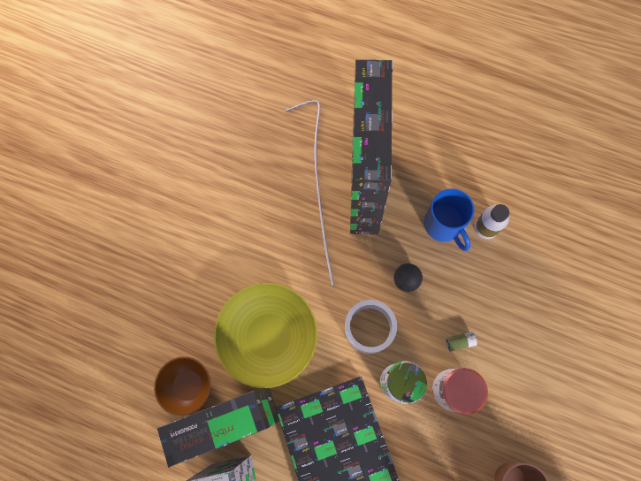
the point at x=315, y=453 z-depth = 940mm
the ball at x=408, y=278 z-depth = 980mm
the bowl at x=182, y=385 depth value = 996mm
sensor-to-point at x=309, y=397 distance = 965mm
